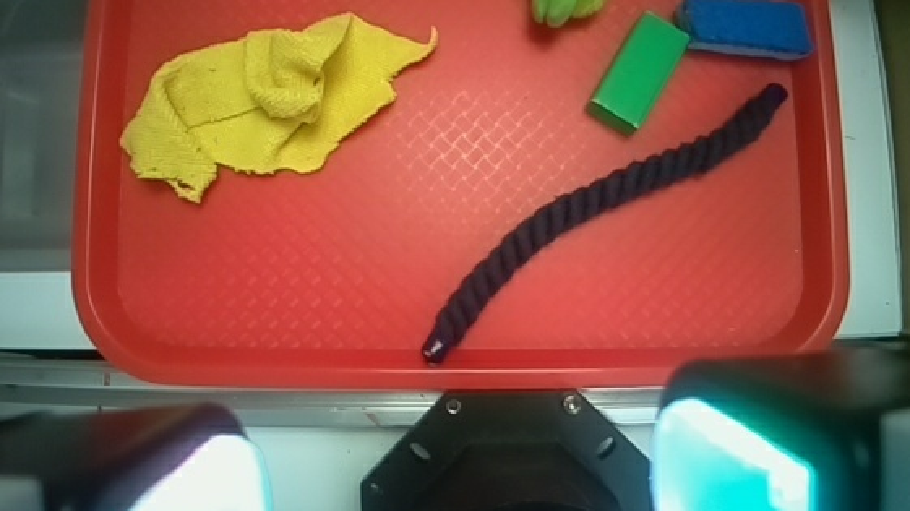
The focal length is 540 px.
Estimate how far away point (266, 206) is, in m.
0.28
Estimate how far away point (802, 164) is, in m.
0.29
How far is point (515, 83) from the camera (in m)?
0.29
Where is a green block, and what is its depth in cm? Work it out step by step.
Location: (639, 73)
Endpoints: (608, 124), (670, 23)
Apparent size = √((670 - 608)² + (124 - 23)²) = 119 px
Actual size ≈ 6.4 cm
Depth = focal length · actual size / apparent size = 540 · 6.4 / 119 = 29.0 cm
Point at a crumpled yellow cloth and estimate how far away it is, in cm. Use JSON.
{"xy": [258, 98], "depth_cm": 25.5}
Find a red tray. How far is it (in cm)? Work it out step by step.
Location: (331, 268)
Endpoints: (80, 121), (837, 121)
Apparent size = 837 - 80 = 757 px
Actual size ≈ 40.5 cm
Depth = focal length · actual size / apparent size = 540 · 40.5 / 757 = 28.9 cm
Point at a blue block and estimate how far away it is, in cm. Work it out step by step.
Location: (748, 25)
Endpoints: (676, 18), (810, 33)
Apparent size = √((810 - 676)² + (33 - 18)²) = 135 px
Actual size ≈ 7.4 cm
Depth = focal length · actual size / apparent size = 540 · 7.4 / 135 = 29.6 cm
